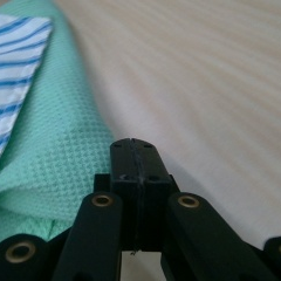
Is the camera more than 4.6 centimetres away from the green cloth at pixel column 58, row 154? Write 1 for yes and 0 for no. 1
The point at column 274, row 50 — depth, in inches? Its depth is about 6.1 inches.
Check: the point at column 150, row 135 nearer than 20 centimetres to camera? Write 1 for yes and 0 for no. 1
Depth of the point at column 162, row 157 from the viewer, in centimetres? Maybe 12.8 centimetres.
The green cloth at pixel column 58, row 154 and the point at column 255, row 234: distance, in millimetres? ~88 millimetres
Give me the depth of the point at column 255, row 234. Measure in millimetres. 113 millimetres.
